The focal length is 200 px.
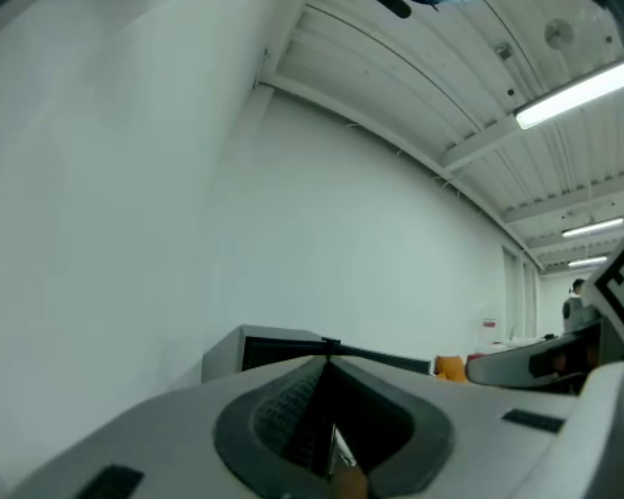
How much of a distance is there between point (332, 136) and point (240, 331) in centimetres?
159.1

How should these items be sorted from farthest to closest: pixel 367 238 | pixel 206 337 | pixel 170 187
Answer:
pixel 367 238
pixel 206 337
pixel 170 187

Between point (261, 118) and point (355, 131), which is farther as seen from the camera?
point (355, 131)

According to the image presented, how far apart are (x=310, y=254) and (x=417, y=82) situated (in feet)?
5.516

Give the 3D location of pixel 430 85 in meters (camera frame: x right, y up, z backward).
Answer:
(0.975, 1.399, -1.226)

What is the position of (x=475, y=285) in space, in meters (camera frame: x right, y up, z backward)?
(1.966, -0.423, -1.917)

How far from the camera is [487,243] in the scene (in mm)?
2255

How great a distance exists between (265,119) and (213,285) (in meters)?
1.242

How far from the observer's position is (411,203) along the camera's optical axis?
1.727 metres

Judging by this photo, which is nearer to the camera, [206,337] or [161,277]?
[161,277]

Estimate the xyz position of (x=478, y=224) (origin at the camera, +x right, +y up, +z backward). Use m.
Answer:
(2.327, 0.376, -2.242)

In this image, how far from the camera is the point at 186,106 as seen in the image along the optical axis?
0.473 meters

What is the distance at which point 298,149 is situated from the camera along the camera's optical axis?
54.30 inches

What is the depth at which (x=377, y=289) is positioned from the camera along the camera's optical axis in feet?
4.463

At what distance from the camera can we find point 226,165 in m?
1.103

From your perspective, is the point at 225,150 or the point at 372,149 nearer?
the point at 225,150

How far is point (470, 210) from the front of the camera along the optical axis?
2.217 metres

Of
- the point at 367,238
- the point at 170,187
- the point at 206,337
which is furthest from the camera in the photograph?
the point at 367,238

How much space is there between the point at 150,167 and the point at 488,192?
11.187 ft

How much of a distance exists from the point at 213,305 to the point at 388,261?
1.228 m

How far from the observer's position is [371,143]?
5.591 feet

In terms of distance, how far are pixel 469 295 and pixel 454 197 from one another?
1.221m

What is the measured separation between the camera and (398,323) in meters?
1.368
